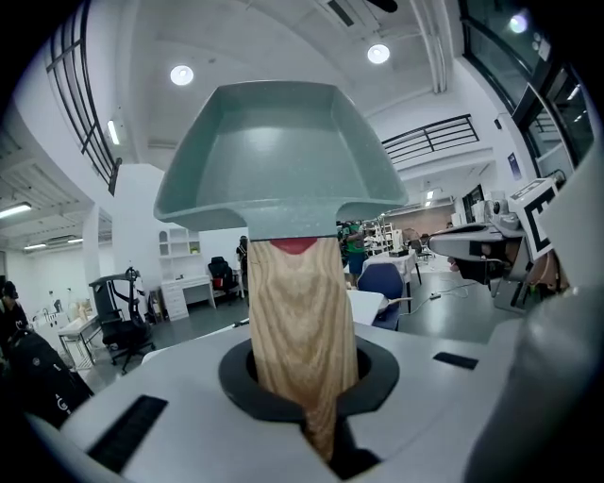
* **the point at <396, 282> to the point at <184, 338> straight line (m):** 2.83
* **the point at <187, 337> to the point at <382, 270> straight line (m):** 2.76
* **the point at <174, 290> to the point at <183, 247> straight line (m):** 0.98
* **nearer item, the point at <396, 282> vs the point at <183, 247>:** point at <396, 282>
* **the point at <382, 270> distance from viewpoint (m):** 1.26
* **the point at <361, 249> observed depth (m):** 2.53
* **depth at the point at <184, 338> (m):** 1.52
